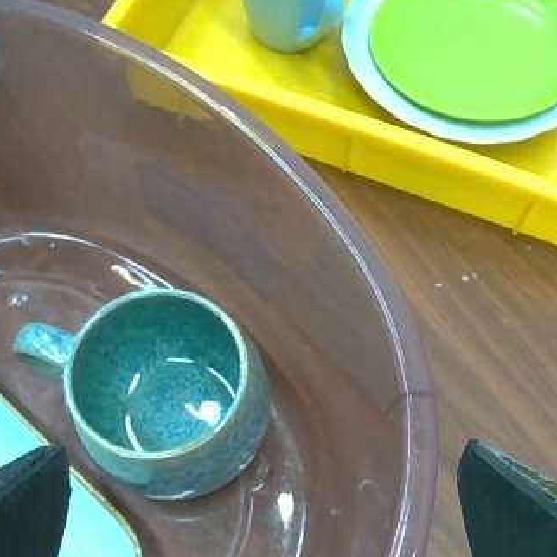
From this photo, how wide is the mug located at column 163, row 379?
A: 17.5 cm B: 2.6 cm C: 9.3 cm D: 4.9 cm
C
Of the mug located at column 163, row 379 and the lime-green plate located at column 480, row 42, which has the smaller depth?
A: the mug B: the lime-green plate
A
